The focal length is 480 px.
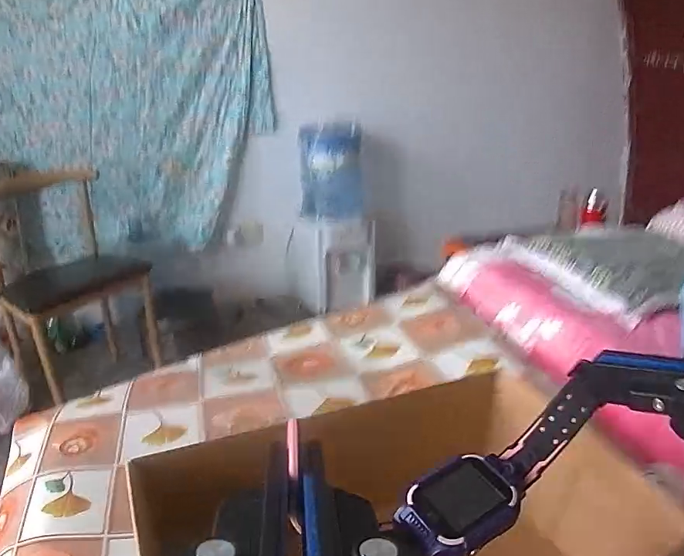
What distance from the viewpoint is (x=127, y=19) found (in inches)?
59.42

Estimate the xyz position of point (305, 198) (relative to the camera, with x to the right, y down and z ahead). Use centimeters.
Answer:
(-14.4, -32.2, 190.3)

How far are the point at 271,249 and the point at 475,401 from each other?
5.622 ft

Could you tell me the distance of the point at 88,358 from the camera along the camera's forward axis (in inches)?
61.54

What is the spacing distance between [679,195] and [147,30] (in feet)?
9.65

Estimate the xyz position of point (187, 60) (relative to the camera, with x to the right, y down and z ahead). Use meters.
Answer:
(-0.571, -0.873, 1.658)

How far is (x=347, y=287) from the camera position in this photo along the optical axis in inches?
77.37

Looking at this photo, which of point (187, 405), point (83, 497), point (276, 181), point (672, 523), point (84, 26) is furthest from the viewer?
point (276, 181)

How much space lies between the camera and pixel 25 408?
3.901 feet

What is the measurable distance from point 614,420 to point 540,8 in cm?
252.2

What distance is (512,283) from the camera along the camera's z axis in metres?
0.74

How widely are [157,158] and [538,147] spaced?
194.0 centimetres

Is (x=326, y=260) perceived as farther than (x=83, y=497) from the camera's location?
Yes

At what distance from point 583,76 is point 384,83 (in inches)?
53.85

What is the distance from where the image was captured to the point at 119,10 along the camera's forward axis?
1482 millimetres

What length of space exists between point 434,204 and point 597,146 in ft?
4.27

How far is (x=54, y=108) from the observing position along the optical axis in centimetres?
148.9

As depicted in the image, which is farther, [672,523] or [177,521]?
[177,521]

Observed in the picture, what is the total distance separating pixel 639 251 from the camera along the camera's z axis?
808 mm

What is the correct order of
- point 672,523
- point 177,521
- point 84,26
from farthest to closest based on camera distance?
point 84,26
point 177,521
point 672,523

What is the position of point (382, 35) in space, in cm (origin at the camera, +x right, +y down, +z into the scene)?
(20.5, -109.1, 192.7)

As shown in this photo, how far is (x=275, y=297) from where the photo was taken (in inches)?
82.12

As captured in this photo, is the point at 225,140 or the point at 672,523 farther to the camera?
the point at 225,140
